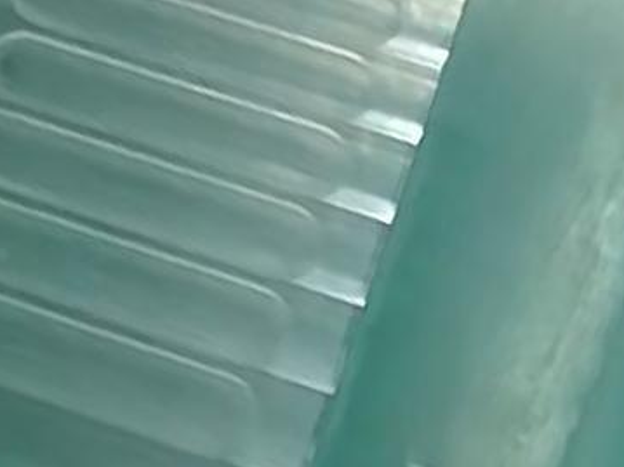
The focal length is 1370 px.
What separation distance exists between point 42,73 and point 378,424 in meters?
0.066

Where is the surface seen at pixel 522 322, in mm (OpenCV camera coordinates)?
(28, 12, 186)

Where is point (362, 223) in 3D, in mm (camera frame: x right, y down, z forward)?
(7, -2, 187)

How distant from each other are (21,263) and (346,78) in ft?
0.172

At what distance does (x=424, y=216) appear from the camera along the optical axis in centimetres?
18.9

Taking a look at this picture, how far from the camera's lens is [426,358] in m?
0.183

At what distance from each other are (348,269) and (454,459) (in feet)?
0.092

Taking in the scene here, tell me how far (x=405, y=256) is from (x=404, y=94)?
24 millimetres

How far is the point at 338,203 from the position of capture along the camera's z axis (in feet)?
0.616

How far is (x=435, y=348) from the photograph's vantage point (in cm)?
18.4

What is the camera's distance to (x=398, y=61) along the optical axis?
195 mm

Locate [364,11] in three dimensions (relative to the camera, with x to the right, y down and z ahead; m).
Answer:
(0.008, -0.032, 0.197)

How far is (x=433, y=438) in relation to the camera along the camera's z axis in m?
0.180

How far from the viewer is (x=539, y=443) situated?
0.593 ft

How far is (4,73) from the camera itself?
0.187m

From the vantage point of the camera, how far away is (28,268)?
17.9cm
